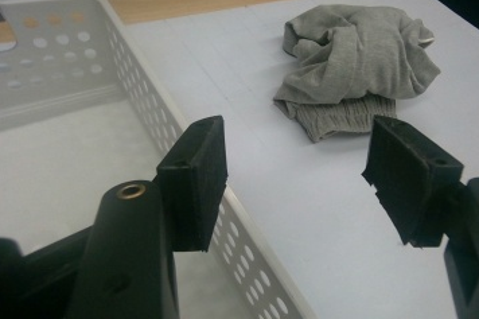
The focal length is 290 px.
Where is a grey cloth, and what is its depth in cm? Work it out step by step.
Pixel: (357, 46)
Endpoints: (284, 79), (425, 54)
Size in pixels = √((425 - 284)² + (79 - 54)²) = 143 px
True size ≈ 13.4 cm
Depth = focal length · true size / size in pixels = 290 · 13.4 / 143 = 27.2 cm
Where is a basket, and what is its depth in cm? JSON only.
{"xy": [93, 123], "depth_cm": 25.4}
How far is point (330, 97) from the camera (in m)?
0.27
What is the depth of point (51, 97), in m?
0.25
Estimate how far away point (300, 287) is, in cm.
21.2
